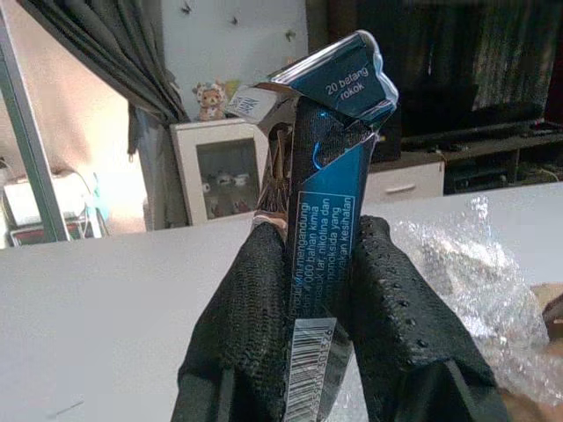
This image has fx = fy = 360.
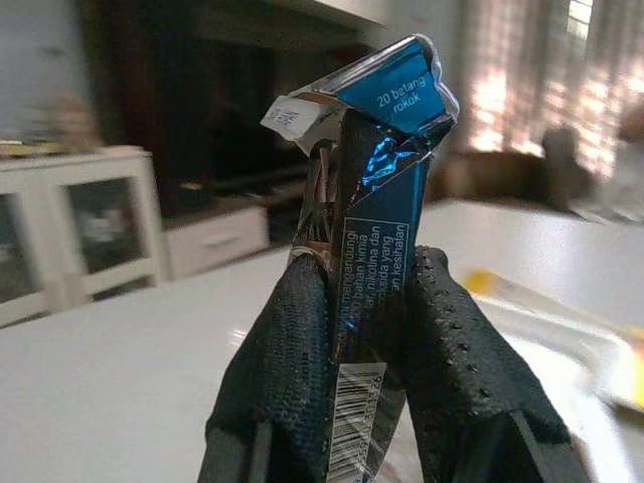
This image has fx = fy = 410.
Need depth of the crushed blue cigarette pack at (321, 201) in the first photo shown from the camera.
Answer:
about 7.9 cm
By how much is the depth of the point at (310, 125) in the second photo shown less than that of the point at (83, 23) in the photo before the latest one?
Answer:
107.7 cm
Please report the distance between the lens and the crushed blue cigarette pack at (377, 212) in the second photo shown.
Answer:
about 7.8 cm
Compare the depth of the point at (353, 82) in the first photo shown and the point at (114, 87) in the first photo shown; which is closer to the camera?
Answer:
the point at (353, 82) in the first photo shown
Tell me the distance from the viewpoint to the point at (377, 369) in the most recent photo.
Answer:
about 8.0 cm
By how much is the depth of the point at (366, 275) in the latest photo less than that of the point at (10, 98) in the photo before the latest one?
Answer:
116.5 cm
